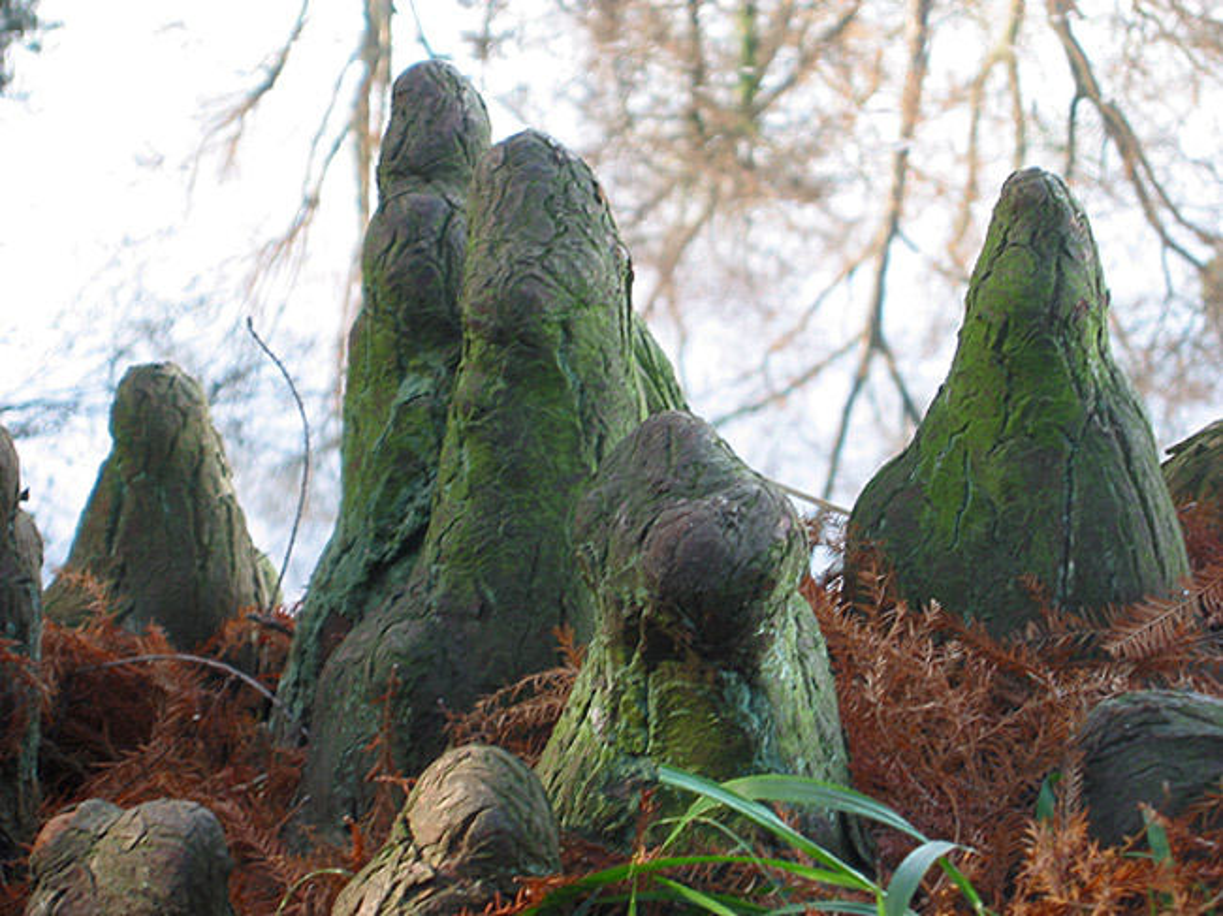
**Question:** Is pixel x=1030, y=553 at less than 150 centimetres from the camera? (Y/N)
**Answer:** Y.

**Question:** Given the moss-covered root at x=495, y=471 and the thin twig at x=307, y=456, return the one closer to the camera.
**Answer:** The moss-covered root.

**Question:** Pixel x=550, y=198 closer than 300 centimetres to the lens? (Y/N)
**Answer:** Y.

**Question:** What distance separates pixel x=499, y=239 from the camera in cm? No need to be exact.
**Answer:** 116 centimetres.

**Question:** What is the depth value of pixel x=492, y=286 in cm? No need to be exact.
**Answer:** 115 centimetres.

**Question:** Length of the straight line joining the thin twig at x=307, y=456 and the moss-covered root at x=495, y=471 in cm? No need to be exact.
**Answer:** 45 centimetres.

